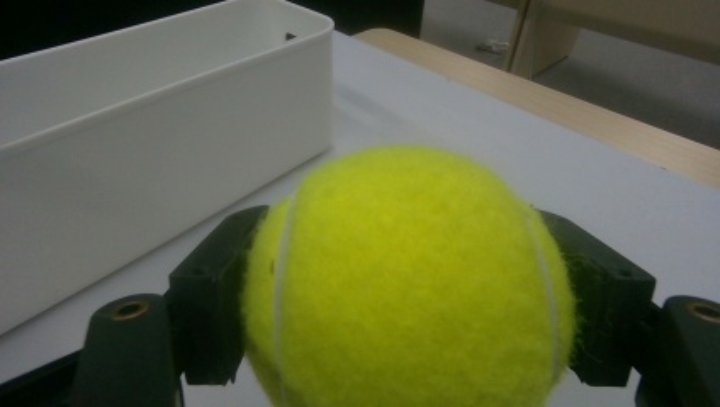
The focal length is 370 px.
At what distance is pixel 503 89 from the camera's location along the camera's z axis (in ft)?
1.355

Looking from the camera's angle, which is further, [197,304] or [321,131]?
[321,131]

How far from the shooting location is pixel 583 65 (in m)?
1.847

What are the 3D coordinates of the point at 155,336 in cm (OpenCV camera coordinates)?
(-3.0, 2.0, 5.4)

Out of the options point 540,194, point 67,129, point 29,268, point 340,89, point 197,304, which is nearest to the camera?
point 197,304

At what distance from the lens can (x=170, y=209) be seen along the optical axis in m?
0.214

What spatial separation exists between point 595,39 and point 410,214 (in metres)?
2.558

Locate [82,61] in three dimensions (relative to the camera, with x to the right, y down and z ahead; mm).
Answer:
(-167, -85, 221)

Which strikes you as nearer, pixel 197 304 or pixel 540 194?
pixel 197 304

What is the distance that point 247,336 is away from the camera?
69mm

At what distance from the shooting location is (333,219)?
0.062 m

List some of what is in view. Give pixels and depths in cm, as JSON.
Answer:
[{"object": "long white bin", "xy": [128, 161], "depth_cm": 18.2}, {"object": "yellow tennis ball", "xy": [408, 280], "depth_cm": 5.7}]

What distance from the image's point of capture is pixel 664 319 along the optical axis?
6.1cm

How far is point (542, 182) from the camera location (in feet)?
0.887

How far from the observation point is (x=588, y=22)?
1.340m

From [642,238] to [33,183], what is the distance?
12.98 inches

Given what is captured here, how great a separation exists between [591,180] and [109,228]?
1.032 feet

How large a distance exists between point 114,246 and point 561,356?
0.218 meters
